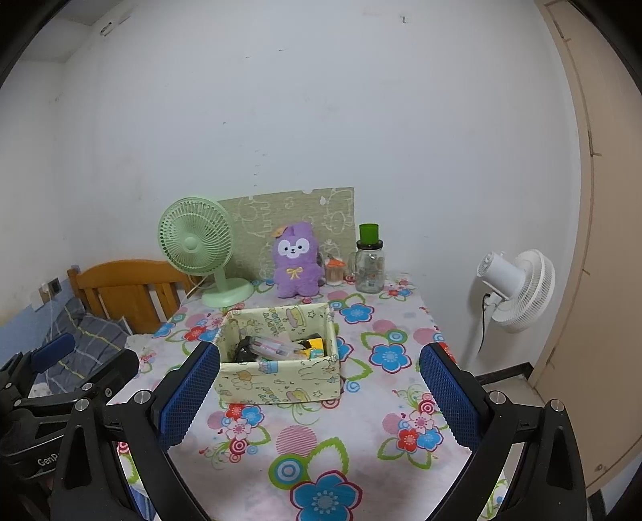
Q: After mirroring the image horizontally, which of the two has the smaller x coordinate, the white fan or the purple plush?
A: the white fan
Q: If a tool must reach the purple plush from the side facing the white fan, is that right or left, from the camera's view?
A: right
